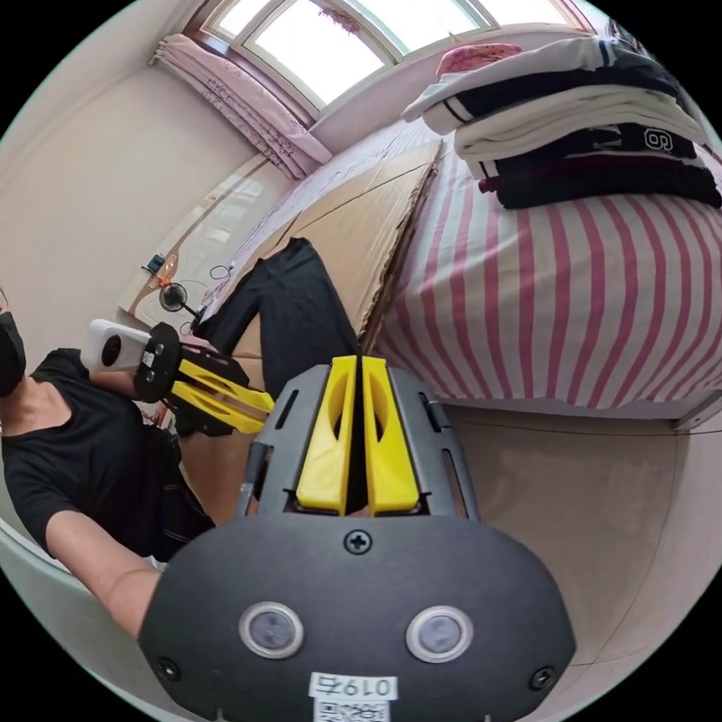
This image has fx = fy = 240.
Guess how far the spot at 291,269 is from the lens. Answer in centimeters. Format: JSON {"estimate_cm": 46.7}
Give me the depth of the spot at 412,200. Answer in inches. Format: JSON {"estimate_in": 12.1}
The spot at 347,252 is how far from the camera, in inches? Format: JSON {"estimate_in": 13.3}
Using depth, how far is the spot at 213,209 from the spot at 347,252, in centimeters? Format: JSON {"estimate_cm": 193.0}
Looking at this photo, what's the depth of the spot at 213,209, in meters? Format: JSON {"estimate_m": 1.447}
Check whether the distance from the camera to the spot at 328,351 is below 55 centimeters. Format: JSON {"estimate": true}
